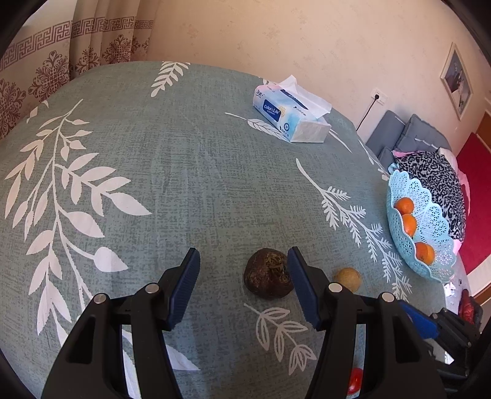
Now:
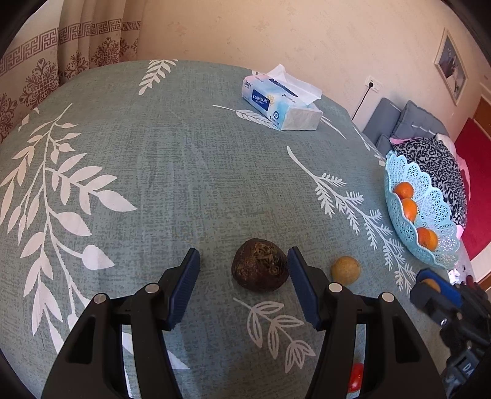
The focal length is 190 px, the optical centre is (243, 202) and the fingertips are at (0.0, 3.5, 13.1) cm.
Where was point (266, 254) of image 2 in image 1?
[277, 264]
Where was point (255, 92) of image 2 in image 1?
[266, 102]
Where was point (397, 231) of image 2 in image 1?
[396, 245]
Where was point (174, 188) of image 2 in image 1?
[188, 195]
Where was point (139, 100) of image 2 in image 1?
[152, 102]
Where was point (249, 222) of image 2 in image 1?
[259, 232]
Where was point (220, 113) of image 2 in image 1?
[232, 121]
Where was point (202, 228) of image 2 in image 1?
[216, 236]
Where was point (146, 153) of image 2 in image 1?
[160, 157]
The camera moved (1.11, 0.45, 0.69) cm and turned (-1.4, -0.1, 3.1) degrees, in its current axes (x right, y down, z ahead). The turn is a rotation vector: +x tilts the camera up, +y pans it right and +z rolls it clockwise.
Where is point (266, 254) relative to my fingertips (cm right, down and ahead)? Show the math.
Same point in image 1: (277, 264)
Lens distortion: too large to triangulate
Depth ≈ 12.0 cm
Right of the camera = (x − centre x) × depth ÷ focal length = (266 − 243) × 12.0 ÷ 190 = 1.5 cm
Down from the camera = (y − centre y) × depth ÷ focal length = (254 − 202) × 12.0 ÷ 190 = 3.3 cm
From the fingertips = (right, down, depth) − fingertips = (1.5, 3.3, 12.0) − (0.0, 3.5, 13.1) = (1.5, -0.2, -1.1) cm
Would the fingertips close on that exact spot? yes
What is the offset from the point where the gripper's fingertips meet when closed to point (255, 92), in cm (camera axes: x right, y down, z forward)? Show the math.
Same point in image 1: (266, 102)
Lens distortion: too large to triangulate
Depth ≈ 27.5 cm
Right of the camera ≈ 1.9 cm
Down from the camera ≈ -18.2 cm
From the fingertips = (right, down, depth) − fingertips = (1.9, -18.2, 27.5) − (0.0, 3.5, 13.1) = (1.9, -21.7, 14.4) cm
Would the fingertips close on that exact spot? no
